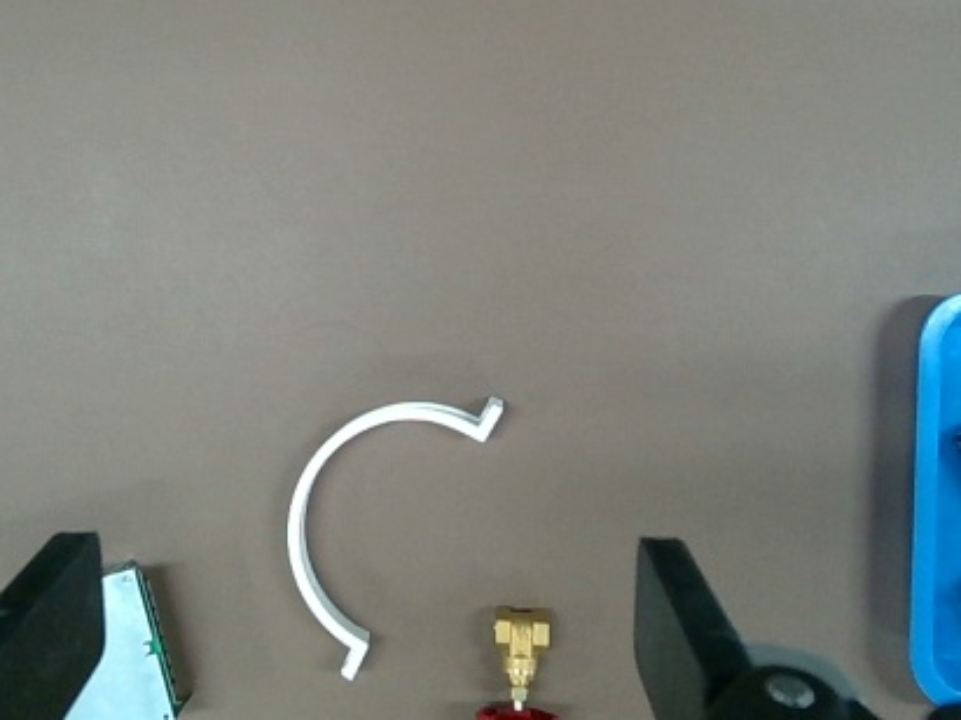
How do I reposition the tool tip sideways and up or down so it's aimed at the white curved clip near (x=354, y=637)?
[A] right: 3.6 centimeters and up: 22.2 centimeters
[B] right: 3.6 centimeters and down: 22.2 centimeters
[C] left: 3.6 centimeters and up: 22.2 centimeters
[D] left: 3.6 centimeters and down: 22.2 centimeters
D
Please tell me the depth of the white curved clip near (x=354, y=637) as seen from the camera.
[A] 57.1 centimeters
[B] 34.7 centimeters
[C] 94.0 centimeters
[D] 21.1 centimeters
A
